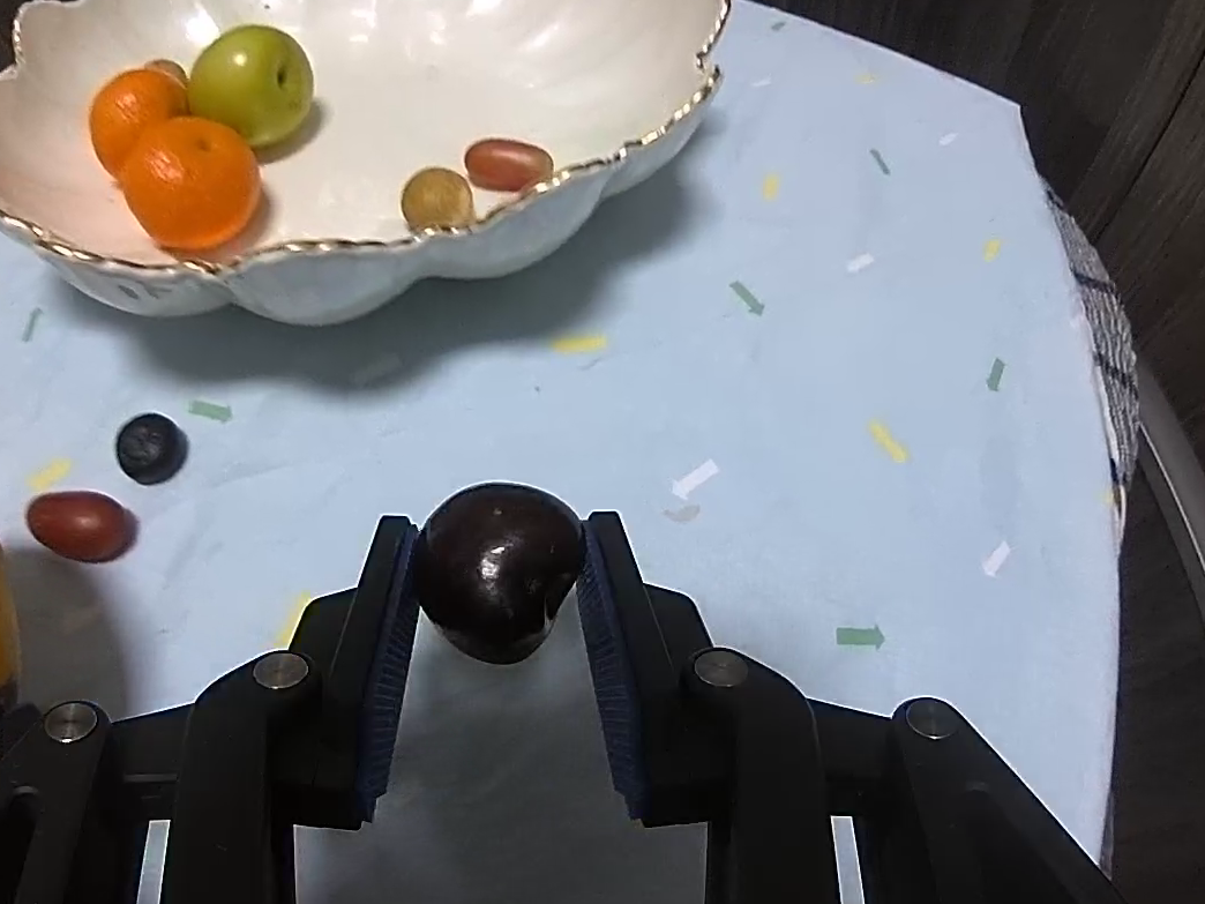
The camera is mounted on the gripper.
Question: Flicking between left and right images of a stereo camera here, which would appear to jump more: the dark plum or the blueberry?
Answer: the dark plum

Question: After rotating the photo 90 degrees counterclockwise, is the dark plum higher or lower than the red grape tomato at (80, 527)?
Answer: higher

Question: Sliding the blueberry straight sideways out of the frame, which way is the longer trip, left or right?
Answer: right

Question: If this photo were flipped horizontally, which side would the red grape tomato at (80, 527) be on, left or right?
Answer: right

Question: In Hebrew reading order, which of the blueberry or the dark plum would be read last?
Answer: the blueberry

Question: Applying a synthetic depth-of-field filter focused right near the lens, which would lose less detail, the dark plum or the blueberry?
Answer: the dark plum

